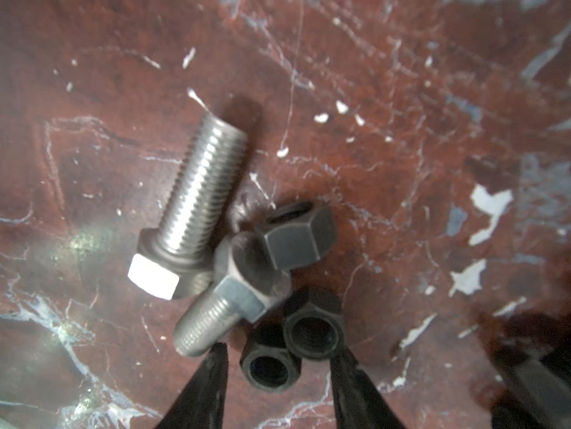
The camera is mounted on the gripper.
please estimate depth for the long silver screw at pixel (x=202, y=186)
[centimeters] Somewhere near 6.7 cm.
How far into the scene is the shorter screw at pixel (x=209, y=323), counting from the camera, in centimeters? It's 7.3 cm away.
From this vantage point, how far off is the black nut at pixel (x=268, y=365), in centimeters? Roughly 9.3 cm from the viewpoint.
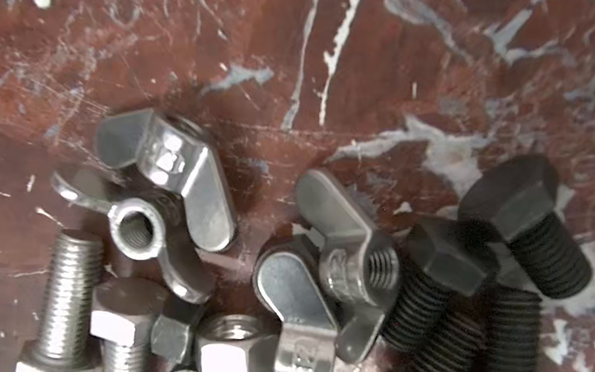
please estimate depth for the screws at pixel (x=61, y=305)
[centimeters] Somewhere near 14.2 cm.
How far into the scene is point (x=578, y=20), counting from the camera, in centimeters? It's 12.6 cm away.
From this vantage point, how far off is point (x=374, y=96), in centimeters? Roughly 13.5 cm from the viewpoint.
